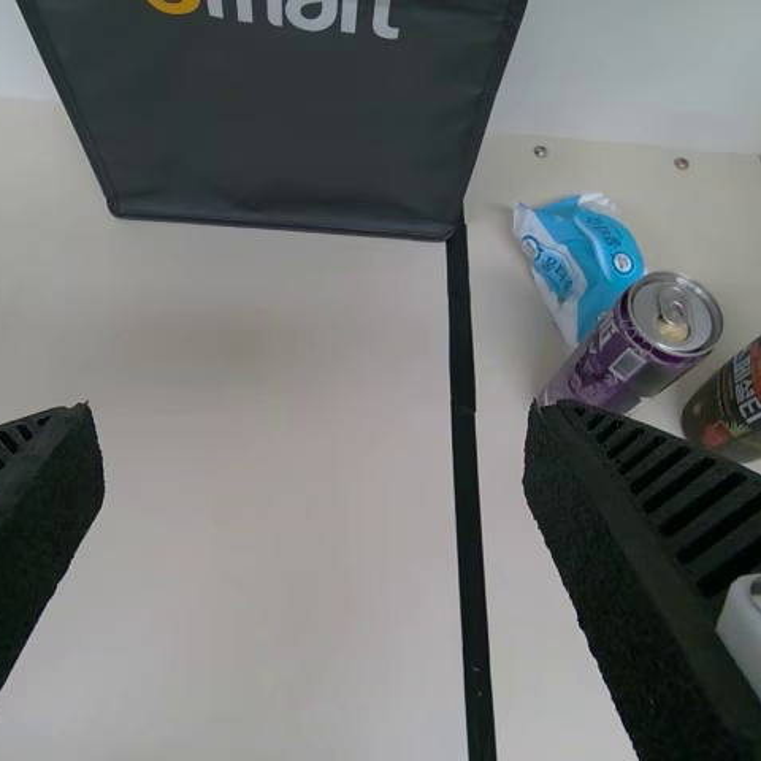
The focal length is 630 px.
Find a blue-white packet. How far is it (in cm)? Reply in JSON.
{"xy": [584, 254], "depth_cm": 47.0}
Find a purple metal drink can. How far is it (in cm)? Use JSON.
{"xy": [661, 328], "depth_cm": 33.9}
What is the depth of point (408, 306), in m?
0.51
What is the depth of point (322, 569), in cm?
41.7
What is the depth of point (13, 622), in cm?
8.3
